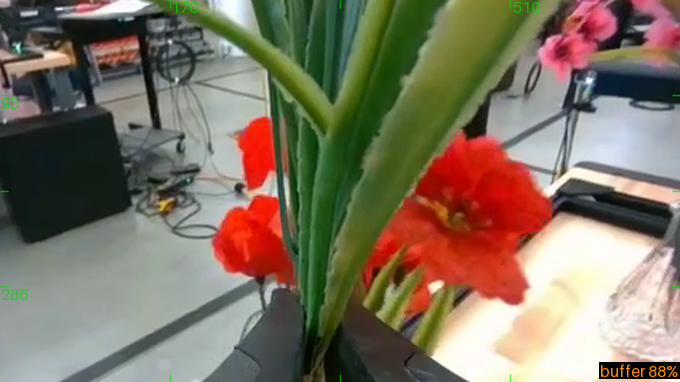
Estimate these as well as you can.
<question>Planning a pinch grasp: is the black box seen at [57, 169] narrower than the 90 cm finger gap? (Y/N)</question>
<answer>Y</answer>
